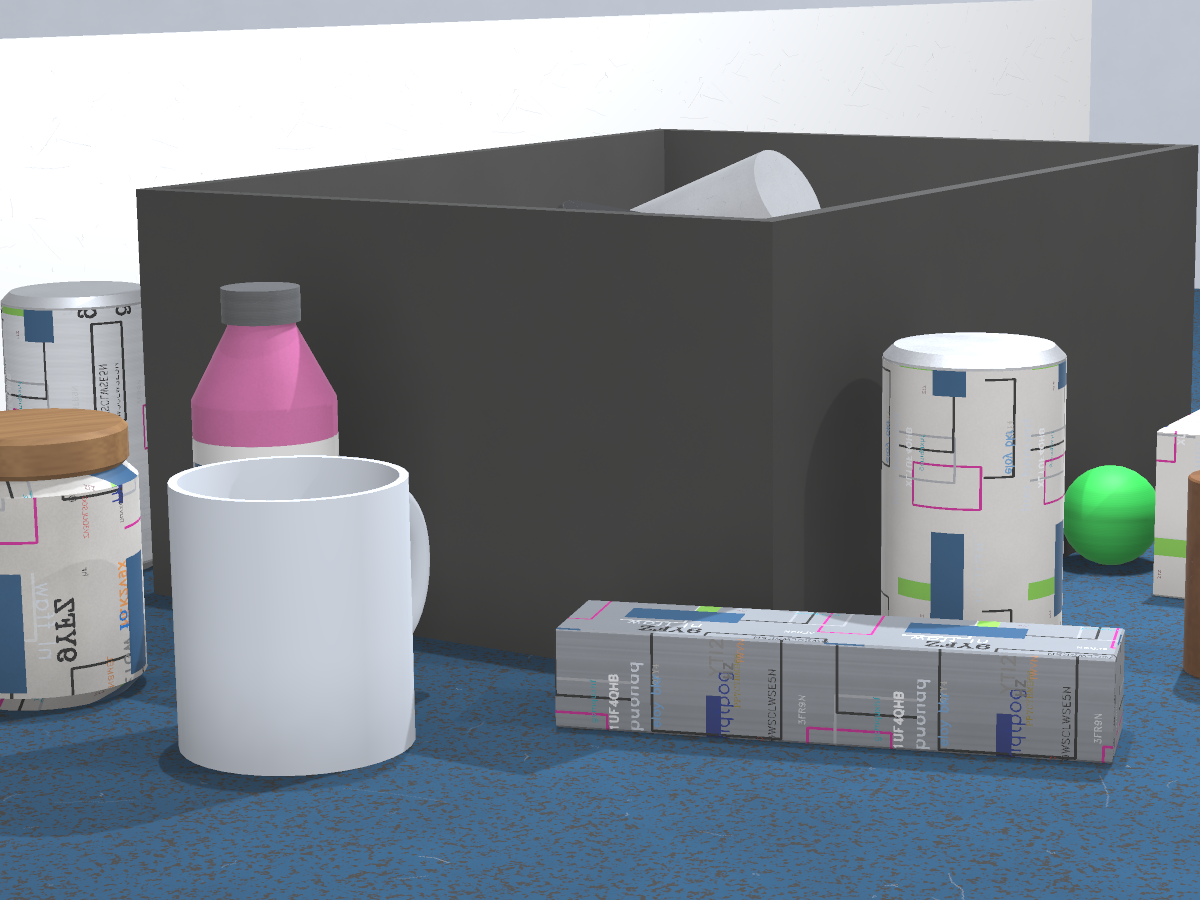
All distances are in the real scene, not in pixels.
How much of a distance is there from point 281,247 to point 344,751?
0.841 ft

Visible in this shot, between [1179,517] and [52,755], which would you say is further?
[1179,517]

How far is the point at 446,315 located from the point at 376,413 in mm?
54

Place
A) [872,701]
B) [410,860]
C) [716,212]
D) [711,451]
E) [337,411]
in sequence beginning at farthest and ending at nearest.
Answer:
[716,212] → [337,411] → [711,451] → [872,701] → [410,860]

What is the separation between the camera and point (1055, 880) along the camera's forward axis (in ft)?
2.51

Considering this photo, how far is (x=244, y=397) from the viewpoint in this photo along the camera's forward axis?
993 millimetres

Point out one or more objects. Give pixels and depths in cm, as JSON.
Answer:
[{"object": "box", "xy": [843, 679], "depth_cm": 89.1}, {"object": "can", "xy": [973, 478], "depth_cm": 94.1}]

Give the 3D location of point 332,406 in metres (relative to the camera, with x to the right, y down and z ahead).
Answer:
(-0.101, -0.016, 1.011)

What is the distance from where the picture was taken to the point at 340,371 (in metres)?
1.05

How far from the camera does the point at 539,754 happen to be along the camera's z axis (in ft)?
2.92

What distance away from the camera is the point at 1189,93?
399.9 centimetres

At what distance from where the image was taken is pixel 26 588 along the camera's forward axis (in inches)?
36.89

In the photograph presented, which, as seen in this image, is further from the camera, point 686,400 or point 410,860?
point 686,400

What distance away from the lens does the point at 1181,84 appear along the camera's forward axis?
3998 millimetres

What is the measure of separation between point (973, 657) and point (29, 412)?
36.0 cm

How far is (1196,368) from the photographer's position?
1.68 m

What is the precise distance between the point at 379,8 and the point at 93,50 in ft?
8.78

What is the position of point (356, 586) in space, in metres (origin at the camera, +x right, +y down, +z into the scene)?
(-0.079, 0.044, 0.868)
